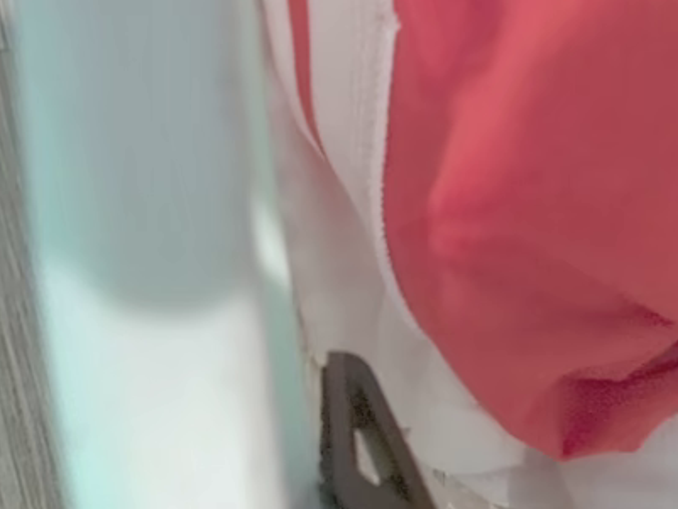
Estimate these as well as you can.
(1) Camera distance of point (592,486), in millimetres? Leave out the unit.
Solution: 176
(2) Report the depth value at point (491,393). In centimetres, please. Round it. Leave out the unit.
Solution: 15
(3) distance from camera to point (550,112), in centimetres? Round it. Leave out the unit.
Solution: 13
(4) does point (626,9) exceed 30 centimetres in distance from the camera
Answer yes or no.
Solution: No.
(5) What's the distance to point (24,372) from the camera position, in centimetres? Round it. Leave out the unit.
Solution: 22
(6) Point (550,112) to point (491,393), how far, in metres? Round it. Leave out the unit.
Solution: 0.05
